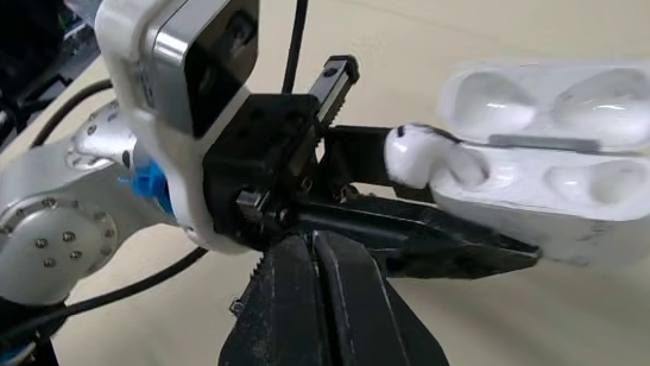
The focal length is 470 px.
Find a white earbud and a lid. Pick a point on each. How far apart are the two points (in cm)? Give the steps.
White earbud: at (418, 150), depth ≈ 12.4 cm
Lid: at (550, 105), depth ≈ 12.0 cm
Difference in the image plane ≈ 3.5 cm
Depth difference = 12.4 − 12.0 = 0.4 cm
Total distance = √(difference in the image plane² + depth difference²) = √(3.5² + 0.4²) = 3.5 cm
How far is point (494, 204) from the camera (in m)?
0.116
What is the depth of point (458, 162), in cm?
12.4
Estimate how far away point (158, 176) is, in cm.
18.4
